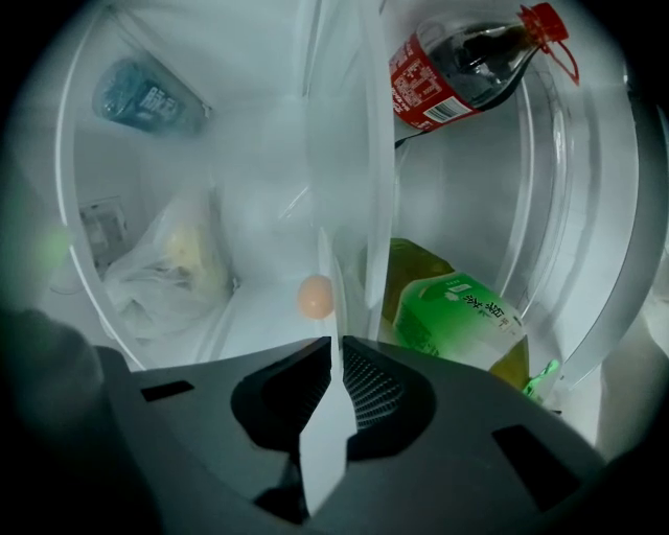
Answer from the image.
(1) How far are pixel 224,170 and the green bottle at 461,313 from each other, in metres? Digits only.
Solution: 0.422
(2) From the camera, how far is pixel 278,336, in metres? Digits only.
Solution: 0.219
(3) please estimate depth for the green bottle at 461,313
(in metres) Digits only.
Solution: 0.110
